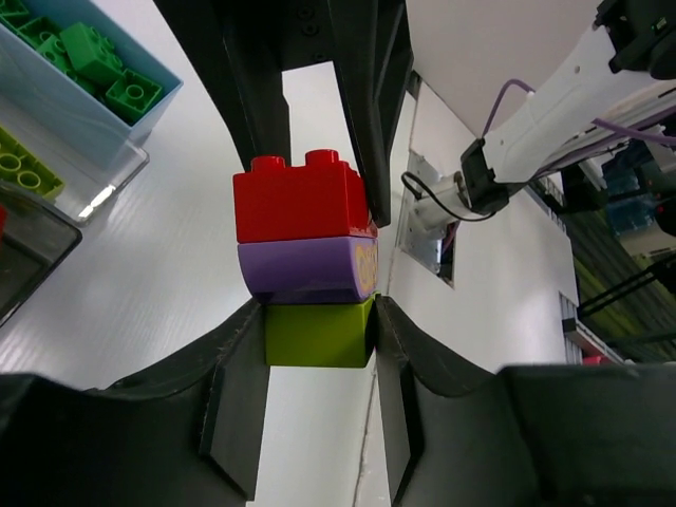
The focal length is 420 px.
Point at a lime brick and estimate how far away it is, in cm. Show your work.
Location: (317, 336)
Edge pixels: (320, 305), (320, 367)
Apparent size = 367 − 305 = 62 px
Physical size ≈ 1.9 cm
Distance = focal length × physical size / apparent size = 420 × 1.9 / 62 = 12.9 cm
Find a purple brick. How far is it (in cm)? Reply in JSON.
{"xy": [306, 269], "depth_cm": 11.1}
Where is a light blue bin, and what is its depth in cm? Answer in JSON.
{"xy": [101, 123], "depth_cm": 30.3}
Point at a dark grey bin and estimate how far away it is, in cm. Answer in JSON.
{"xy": [33, 248], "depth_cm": 29.7}
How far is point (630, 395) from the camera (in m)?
0.032
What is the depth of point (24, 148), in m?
0.293
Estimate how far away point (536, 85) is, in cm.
74.8
